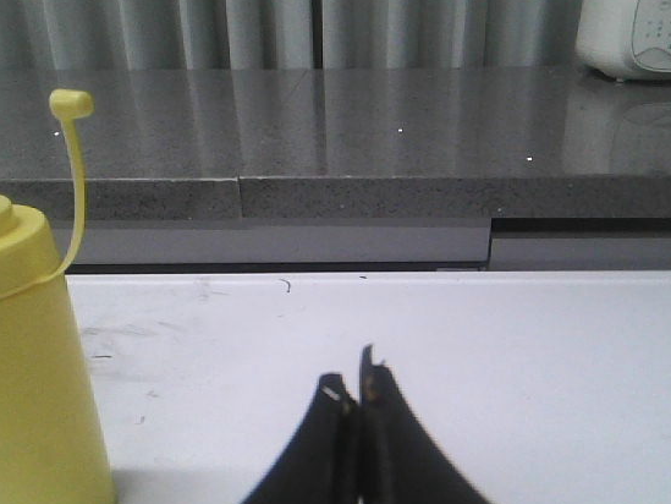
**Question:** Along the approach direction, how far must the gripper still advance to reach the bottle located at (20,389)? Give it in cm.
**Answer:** roughly 11.9 cm

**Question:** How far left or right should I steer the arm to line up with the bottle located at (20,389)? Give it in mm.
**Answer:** left by 140 mm

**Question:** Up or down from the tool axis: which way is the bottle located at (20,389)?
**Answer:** down

